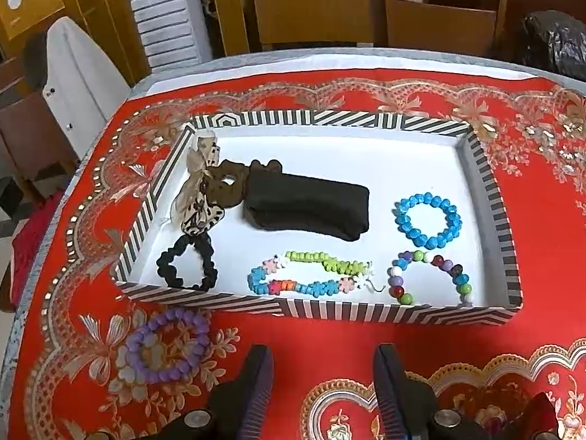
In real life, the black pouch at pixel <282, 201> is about 11 centimeters long.
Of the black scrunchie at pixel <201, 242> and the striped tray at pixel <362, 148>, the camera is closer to the black scrunchie.
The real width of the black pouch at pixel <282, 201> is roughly 5 centimeters.
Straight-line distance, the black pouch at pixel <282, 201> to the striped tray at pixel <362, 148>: 14 centimeters.
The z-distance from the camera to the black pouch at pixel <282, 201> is 28 centimeters.
